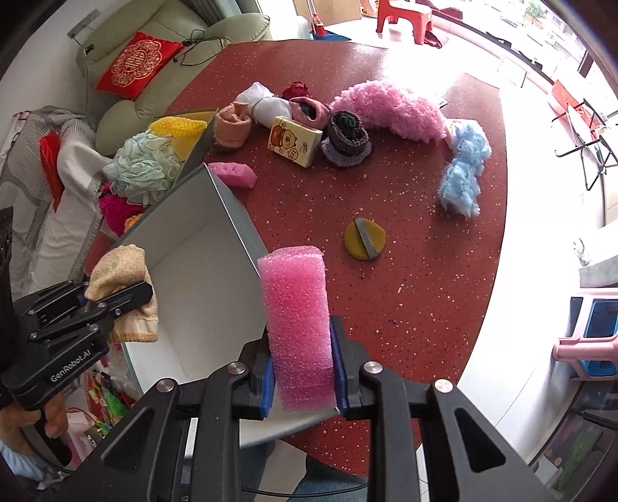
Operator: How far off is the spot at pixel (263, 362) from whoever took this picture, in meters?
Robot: Approximately 0.085 m.
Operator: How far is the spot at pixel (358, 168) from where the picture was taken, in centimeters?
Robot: Approximately 29.5 cm.
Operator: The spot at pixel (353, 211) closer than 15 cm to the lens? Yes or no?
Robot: No.
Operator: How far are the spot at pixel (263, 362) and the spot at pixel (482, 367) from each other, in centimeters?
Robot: Approximately 28.8 cm.
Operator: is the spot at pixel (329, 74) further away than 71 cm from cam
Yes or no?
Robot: No.
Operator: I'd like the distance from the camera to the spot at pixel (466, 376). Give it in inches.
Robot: Approximately 8.5 in.
